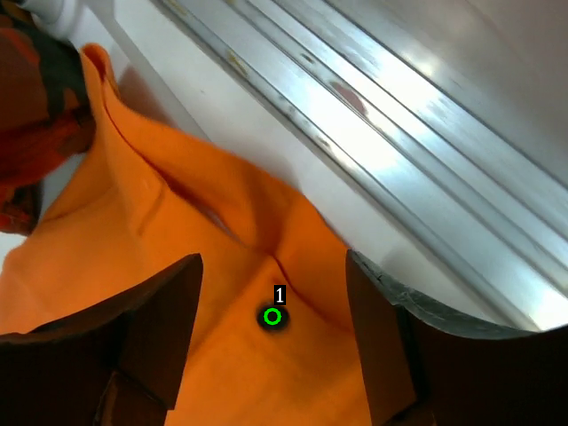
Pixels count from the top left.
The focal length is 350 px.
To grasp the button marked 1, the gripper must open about 1.9 cm.
